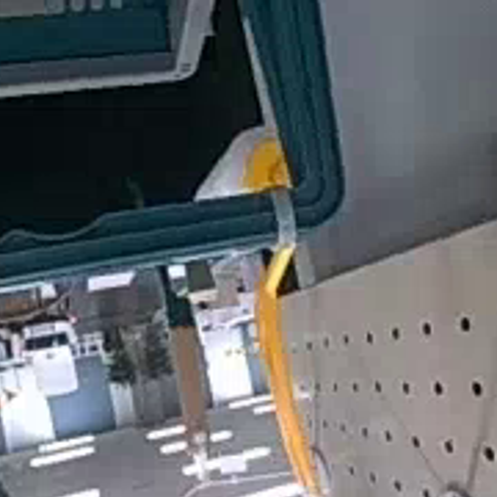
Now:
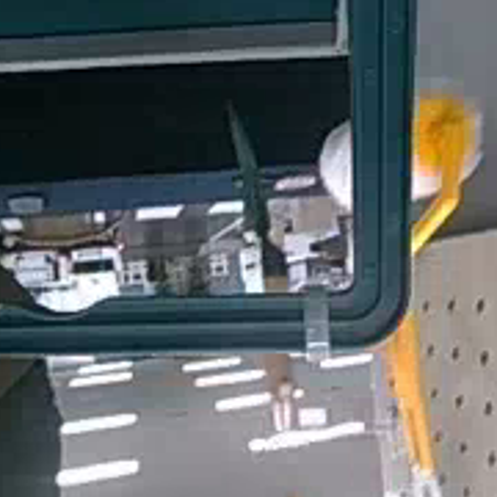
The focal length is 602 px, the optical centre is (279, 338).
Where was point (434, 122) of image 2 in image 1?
[273, 166]
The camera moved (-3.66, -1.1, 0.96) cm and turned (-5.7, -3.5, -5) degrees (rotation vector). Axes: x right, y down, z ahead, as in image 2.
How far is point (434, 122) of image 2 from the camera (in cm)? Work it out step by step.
Same point in image 1: (273, 166)
Lens distortion: small
With the camera's turn undone = (273, 166) rotated by (5.7, 3.5, 5) degrees = (328, 100)
Parallax in x = 328 - 434 = -106 px
Pixels from centre = 328 - 279 = 49 px
Depth = (focal length · move right - pixels from centre · move ahead) / parallax = (602 · (-3.66) - 49 · 0.96) / (-106) = (-2203.32 - 47.04) / (-106) = -2250.36 / (-106) = 21.2 cm
